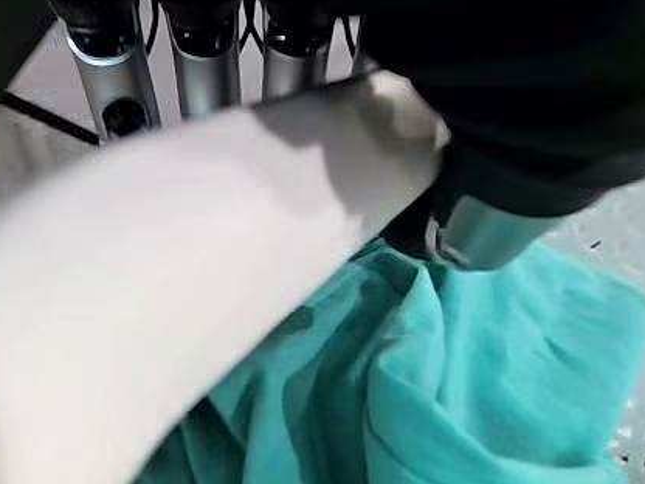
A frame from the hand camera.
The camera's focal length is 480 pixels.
Q: What distance separates pixel 197,393 from the camera (cm)?
A: 7.2
Q: Tell me the distance between the camera and pixel 39,225. Give it in cm.
A: 6.0
Q: Could you figure out which of pixel 244,180 and pixel 129,126 is farther away?
A: pixel 129,126
Q: Please report the distance between the lens and pixel 123,207. Give it in cm.
A: 6.5
